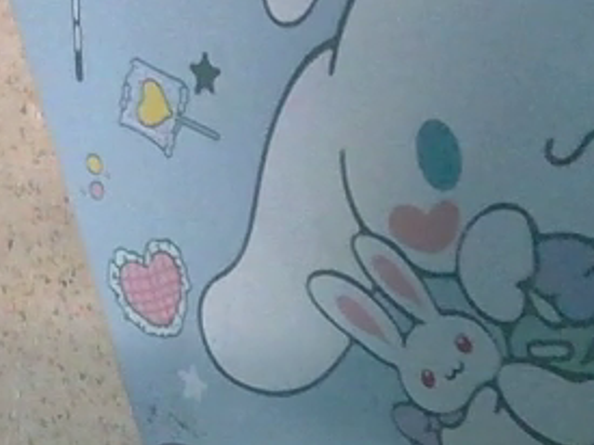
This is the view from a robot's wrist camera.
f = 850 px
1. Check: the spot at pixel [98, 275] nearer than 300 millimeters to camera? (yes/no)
Yes
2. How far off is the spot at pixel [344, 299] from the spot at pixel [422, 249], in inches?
0.5 inches
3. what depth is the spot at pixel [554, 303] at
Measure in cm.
8.7 centimeters
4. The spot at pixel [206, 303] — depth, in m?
0.124 meters
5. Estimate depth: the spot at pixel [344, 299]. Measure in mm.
106 millimeters
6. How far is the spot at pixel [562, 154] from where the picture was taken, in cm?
8.6 centimeters
